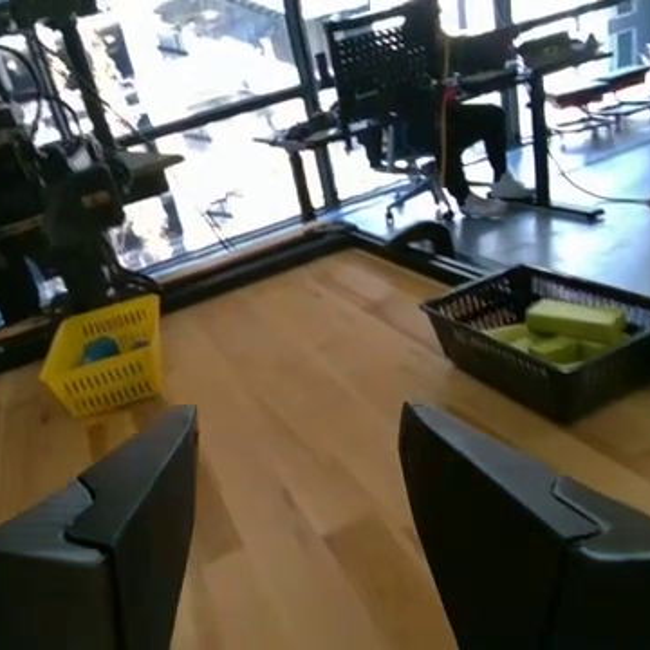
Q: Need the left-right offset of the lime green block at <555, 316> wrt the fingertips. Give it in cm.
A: Right by 21.4 centimeters.
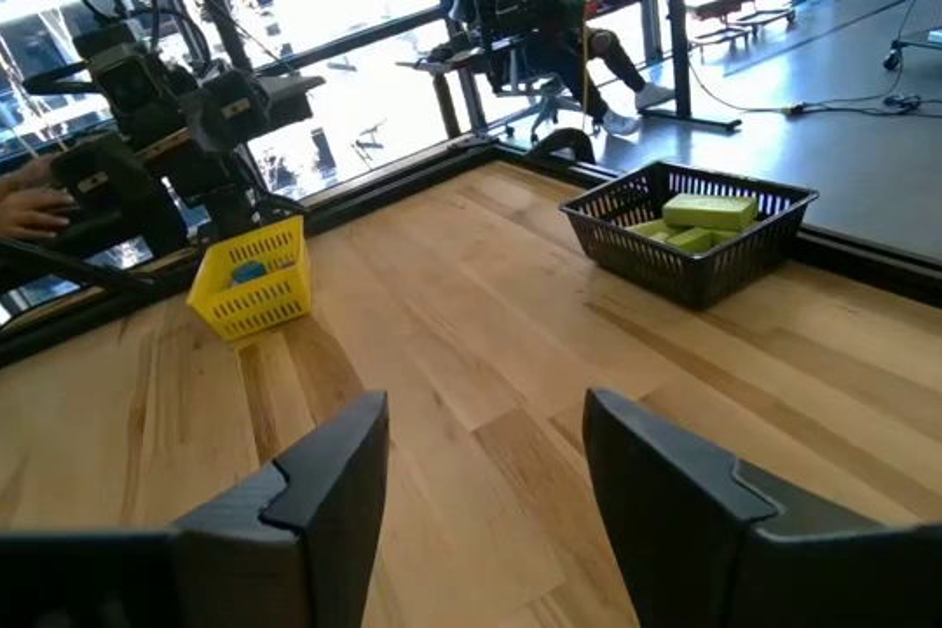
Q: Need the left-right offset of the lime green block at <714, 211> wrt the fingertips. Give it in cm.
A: Right by 19.0 centimeters.
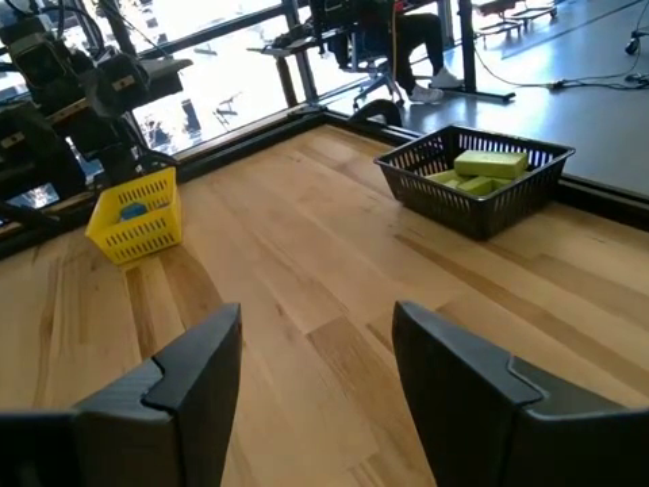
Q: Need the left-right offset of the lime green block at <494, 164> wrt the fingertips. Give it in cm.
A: Right by 19.0 centimeters.
